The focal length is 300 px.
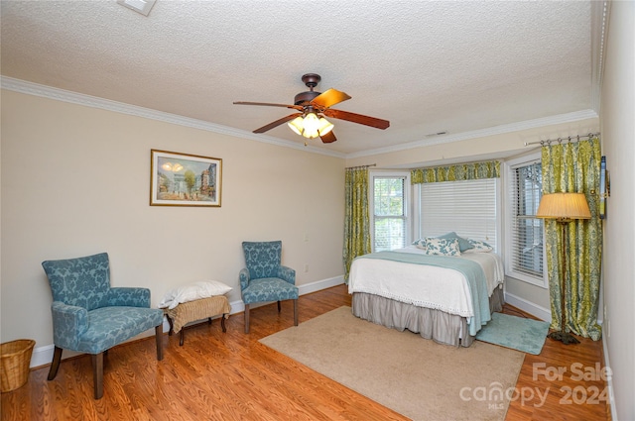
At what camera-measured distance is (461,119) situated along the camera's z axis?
3605 mm

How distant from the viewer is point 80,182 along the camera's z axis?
2924 mm

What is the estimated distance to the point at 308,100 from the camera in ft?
7.50

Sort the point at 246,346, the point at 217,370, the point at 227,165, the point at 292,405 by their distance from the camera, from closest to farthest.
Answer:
the point at 292,405 → the point at 217,370 → the point at 246,346 → the point at 227,165

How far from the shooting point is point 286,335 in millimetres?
3355

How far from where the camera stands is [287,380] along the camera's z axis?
247cm

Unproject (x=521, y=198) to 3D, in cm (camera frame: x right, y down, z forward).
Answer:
(290, -17, 425)

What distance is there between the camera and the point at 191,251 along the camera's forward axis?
3.69 metres

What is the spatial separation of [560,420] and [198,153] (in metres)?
4.15

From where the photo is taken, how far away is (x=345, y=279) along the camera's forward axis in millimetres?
5652

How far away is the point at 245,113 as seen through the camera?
3.44 metres

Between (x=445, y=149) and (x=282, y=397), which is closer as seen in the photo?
(x=282, y=397)

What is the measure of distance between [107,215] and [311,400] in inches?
105

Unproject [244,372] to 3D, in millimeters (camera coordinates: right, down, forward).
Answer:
(-633, 1413, 2592)

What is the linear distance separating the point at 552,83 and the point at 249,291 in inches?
143

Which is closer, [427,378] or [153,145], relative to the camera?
[427,378]

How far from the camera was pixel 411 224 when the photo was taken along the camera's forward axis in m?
5.58

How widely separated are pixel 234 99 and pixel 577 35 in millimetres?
2763

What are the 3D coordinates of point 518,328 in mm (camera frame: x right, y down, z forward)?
(2304, 1354, 3424)

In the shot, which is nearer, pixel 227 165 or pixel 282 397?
pixel 282 397

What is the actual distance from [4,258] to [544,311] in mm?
5665

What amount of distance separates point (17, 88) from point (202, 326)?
294cm

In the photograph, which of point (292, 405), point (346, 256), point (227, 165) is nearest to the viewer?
point (292, 405)
